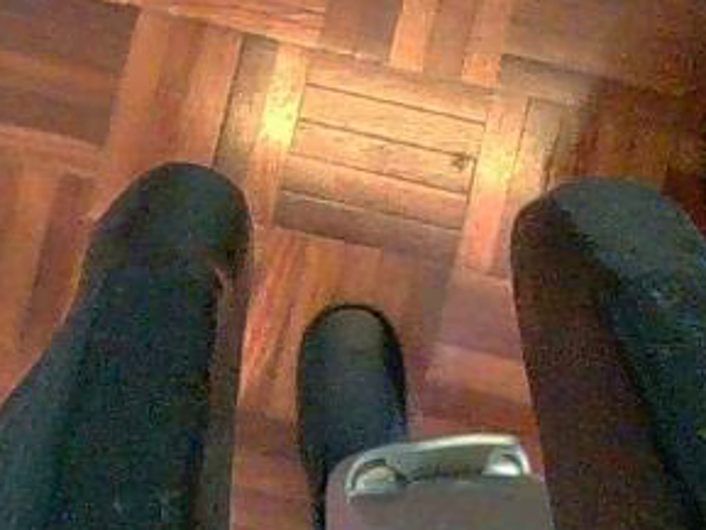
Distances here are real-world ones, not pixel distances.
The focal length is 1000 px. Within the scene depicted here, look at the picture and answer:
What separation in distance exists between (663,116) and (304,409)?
0.301 m

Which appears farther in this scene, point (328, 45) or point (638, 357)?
point (328, 45)

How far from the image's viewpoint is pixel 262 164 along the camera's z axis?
652 mm

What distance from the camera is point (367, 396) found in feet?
1.946

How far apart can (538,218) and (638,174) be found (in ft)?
1.916

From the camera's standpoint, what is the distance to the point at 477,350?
662mm

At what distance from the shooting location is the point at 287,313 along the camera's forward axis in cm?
65.7

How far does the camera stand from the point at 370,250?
0.657 metres

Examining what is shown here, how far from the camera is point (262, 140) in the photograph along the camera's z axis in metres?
0.651

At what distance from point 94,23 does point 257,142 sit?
0.136 metres

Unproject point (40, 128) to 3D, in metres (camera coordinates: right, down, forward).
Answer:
(-0.208, -0.091, 0.647)

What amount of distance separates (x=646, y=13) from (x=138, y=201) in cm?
61.2

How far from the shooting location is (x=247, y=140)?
65.1 centimetres

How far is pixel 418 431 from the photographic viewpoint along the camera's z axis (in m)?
0.662

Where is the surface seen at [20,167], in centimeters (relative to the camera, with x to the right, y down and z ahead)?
(-22.0, -6.5, 64.7)

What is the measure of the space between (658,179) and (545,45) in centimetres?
11.5

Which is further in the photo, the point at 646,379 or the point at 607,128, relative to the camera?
the point at 607,128

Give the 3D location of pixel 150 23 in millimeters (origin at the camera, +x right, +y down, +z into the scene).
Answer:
(-135, -161, 646)

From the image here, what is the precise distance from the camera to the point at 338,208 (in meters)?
0.655

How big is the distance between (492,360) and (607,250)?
58.5 cm
